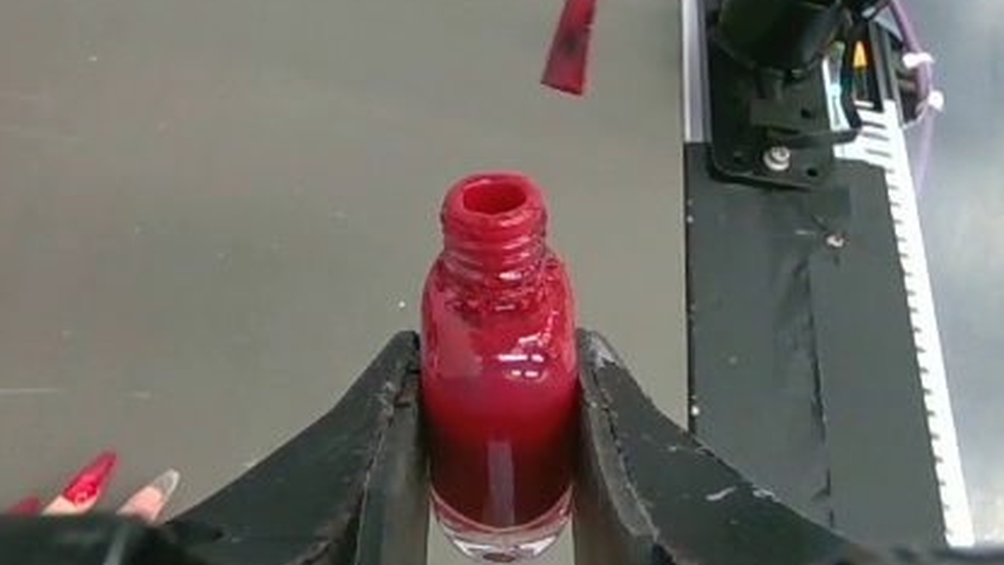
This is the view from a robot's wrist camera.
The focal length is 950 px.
Flicking between left and right images of a stereo camera here, which would appear to jump more: the red polish bottle at x=500, y=360 or the red nail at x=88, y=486?
Answer: The red polish bottle.
Suppose both were swapped for identical balls at the same spots. Which ball would appear larger, the red polish bottle at x=500, y=360 or the red nail?
Answer: The red polish bottle.
Hit the red nail sideways toward the farthest side edge of the frame. Which way is that, right or left?
Answer: Right.
For a loop over y counting down from height-1 in top-left-origin pixel coordinates, which is reached first, the red nail or the red polish bottle at x=500, y=360?
Answer: The red nail.
Would shifting the red nail to the left, in the camera's view, reduce its clearance from the red polish bottle at x=500, y=360?
Answer: No.
